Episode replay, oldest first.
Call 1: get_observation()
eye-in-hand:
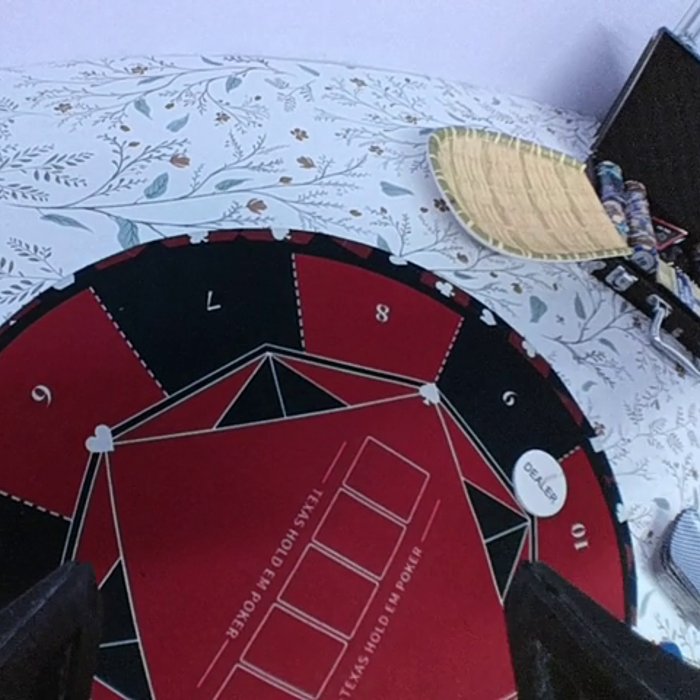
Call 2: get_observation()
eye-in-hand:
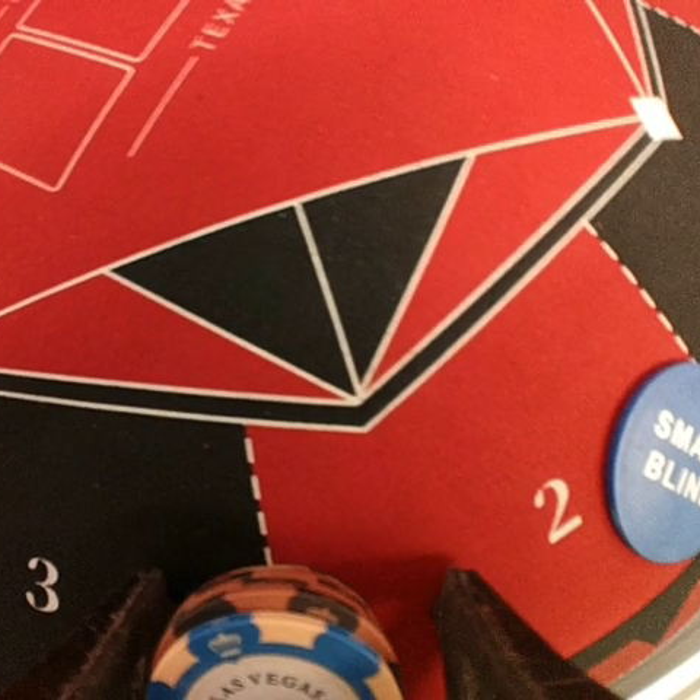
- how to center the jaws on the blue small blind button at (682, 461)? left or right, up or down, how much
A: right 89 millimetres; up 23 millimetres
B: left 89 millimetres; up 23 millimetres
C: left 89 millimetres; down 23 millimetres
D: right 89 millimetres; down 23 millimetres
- A: right 89 millimetres; up 23 millimetres
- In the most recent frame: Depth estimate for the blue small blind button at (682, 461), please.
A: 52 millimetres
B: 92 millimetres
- B: 92 millimetres
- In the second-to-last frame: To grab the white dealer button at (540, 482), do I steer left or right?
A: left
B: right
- B: right
